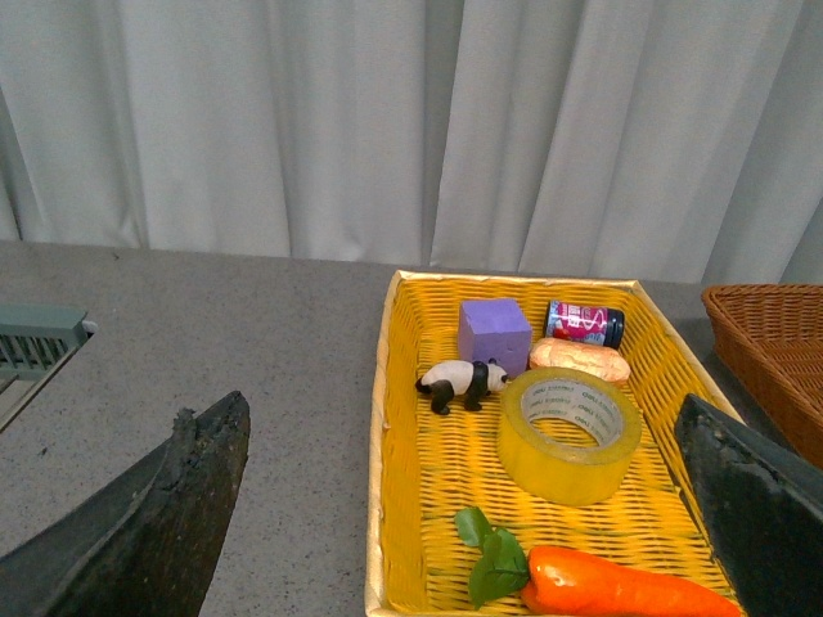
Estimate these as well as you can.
[request] Would cropping away the right half of this picture keep the tape at pixel (567, 474) in view?
[reply] no
[request] Sorting by position in the frame with the lowest in the image listed first, which of the panda figurine at pixel (453, 378) or the tape at pixel (567, 474) comes first?
[reply] the tape
[request] Splitting the image down the middle, would the right piece hold more or less of the brown basket at pixel (767, 327) than the left piece?
[reply] more
